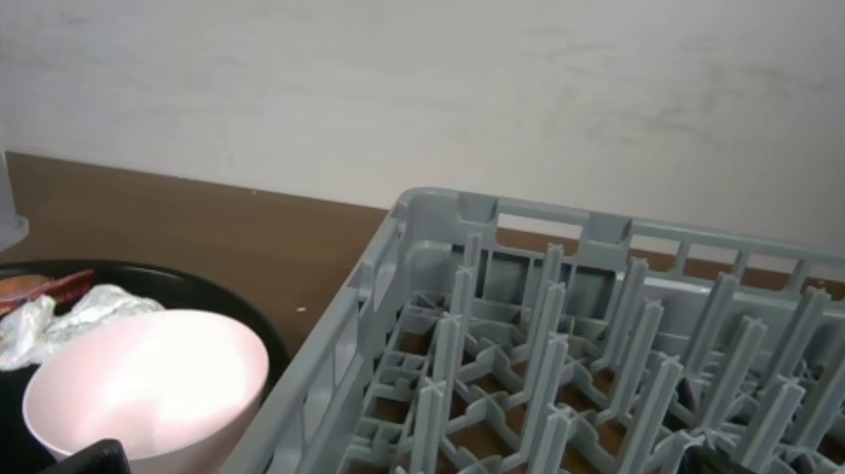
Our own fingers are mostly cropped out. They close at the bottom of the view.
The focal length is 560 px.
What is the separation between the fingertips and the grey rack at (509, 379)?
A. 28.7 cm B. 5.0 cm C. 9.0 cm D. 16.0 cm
A
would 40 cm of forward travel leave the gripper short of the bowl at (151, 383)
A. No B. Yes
A
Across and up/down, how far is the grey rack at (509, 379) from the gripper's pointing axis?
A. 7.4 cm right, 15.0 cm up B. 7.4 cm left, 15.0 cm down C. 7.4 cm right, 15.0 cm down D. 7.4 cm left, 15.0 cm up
C
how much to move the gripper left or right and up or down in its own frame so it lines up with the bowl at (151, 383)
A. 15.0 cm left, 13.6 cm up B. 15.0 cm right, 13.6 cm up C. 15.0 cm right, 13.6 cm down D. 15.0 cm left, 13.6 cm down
D
